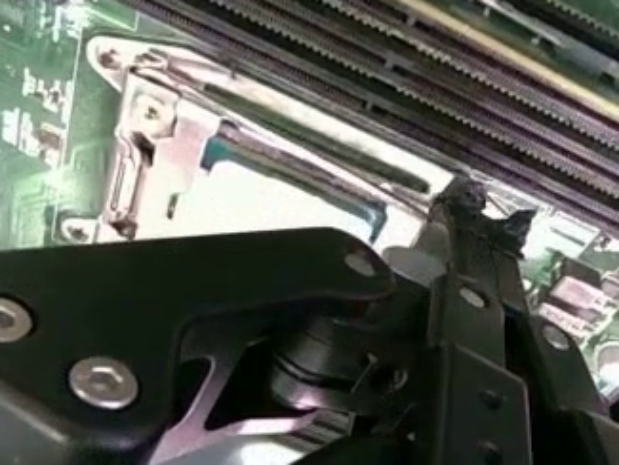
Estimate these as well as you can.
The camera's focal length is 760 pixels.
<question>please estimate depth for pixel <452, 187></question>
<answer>Approximately 6.1 in.</answer>
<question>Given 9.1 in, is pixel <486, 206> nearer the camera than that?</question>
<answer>yep</answer>
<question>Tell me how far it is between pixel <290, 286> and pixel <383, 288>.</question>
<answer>0.6 in</answer>
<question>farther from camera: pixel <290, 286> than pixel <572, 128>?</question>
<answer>nope</answer>
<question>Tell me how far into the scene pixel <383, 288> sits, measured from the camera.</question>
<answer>Its depth is about 4.4 in.</answer>
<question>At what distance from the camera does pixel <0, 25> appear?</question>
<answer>Approximately 6.8 in.</answer>
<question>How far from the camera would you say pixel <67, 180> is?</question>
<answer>7.7 in, roughly.</answer>
